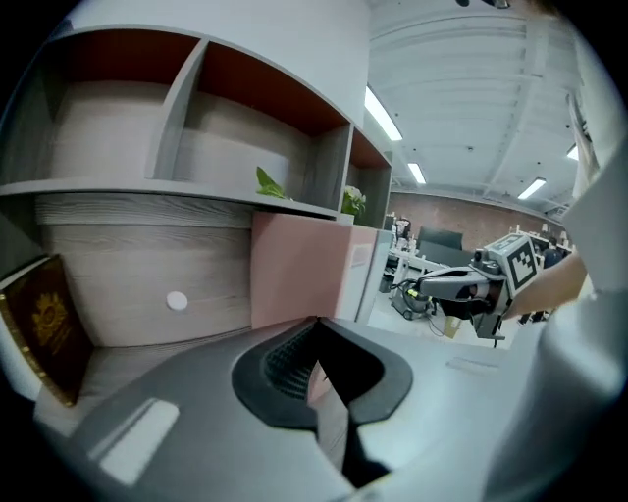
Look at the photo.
**Question:** Please report the distance between the lens and the point at (323, 314). I need it in m.
**Answer:** 0.166

**Question:** Compute the depth of the pink folder at (295, 271) in camera coordinates. I need it in m.
**Answer:** 0.199

**Question:** Find the distance between the point at (402, 198) and the camera. I need it in m.
**Answer:** 4.427

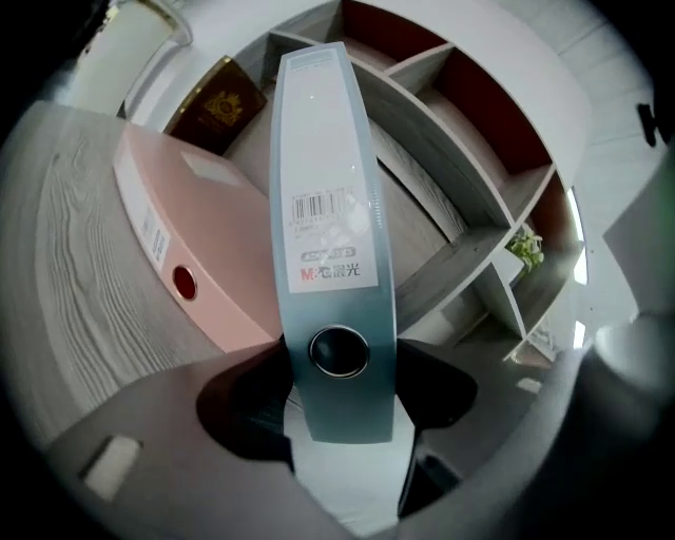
**Question:** Please report the distance between the lens and the pink binder at (199, 253). I need it in m.
**Answer:** 0.094

**Question:** Compute the depth of the blue binder at (327, 212) in camera coordinates. I need it in m.
**Answer:** 0.068

**Question:** Find the distance between the point at (193, 239) and the camera. I need it in m.
**Answer:** 0.094

